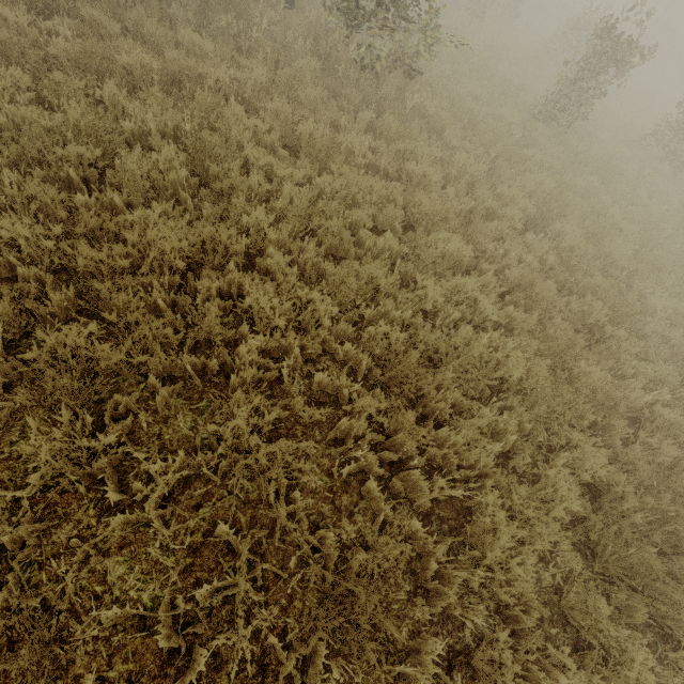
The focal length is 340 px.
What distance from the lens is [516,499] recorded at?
3246 mm

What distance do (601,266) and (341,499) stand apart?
715 cm

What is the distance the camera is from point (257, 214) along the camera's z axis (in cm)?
418

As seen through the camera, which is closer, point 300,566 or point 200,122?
point 300,566

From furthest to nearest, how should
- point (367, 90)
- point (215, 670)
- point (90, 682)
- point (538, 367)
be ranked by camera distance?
point (367, 90) > point (538, 367) > point (215, 670) > point (90, 682)

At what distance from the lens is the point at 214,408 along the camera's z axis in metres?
3.23

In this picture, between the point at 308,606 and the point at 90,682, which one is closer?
the point at 90,682

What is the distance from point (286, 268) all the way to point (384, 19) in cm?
639

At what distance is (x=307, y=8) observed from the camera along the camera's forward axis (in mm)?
8820

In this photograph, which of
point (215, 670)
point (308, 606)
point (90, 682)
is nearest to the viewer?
point (90, 682)

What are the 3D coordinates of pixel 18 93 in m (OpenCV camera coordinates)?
(-4.29, -3.30, 4.54)

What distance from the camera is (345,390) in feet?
11.2

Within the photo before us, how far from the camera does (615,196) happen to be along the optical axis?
952 cm

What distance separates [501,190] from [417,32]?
3969 millimetres

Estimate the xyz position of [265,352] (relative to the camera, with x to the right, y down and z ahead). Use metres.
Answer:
(-0.80, 0.11, 3.59)

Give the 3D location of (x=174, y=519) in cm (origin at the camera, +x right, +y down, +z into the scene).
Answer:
(-130, 139, 266)

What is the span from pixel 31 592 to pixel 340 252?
175 inches

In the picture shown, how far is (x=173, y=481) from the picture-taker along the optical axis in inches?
103

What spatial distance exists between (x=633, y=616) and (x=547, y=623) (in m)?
0.93

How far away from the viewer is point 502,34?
18297 millimetres

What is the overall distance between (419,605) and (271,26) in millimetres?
11508

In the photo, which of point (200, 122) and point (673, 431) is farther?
point (200, 122)

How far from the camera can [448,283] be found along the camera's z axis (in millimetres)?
4453
